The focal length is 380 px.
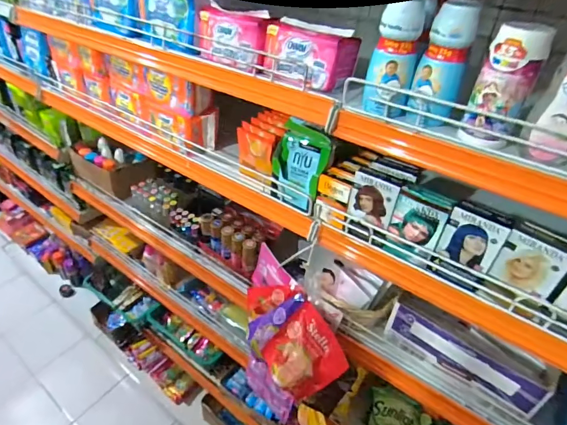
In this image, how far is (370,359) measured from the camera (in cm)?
69.5

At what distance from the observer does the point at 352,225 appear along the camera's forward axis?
58.9 cm

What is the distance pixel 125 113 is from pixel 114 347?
116.7 centimetres

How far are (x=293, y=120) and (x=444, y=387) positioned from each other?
489mm

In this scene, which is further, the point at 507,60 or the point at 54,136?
the point at 54,136

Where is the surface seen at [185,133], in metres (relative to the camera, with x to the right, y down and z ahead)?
(-0.189, -0.151, 0.717)

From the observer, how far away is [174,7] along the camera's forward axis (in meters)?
0.600

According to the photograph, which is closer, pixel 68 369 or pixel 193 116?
pixel 193 116

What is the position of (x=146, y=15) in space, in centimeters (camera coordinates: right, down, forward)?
(-23.5, -33.6, 63.8)

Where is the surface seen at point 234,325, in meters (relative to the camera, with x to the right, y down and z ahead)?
(-0.132, 0.297, 1.000)

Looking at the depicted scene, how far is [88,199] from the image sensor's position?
1151 millimetres

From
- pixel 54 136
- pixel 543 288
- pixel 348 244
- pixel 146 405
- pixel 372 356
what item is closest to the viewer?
pixel 543 288

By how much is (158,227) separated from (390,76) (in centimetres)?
75.1

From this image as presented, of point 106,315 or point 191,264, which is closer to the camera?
point 191,264

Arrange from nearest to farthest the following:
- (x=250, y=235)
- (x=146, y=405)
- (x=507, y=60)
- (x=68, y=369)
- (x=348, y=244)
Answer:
1. (x=507, y=60)
2. (x=348, y=244)
3. (x=250, y=235)
4. (x=146, y=405)
5. (x=68, y=369)

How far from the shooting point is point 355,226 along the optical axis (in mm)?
587

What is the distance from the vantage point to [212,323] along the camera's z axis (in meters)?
1.050

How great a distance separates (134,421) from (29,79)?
1247 millimetres

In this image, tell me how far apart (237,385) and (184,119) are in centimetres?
81.5

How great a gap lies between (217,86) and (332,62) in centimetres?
22.9

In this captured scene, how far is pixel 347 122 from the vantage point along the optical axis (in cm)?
50.9

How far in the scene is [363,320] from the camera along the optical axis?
26.14 inches

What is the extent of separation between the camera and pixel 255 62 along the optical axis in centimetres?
56.1
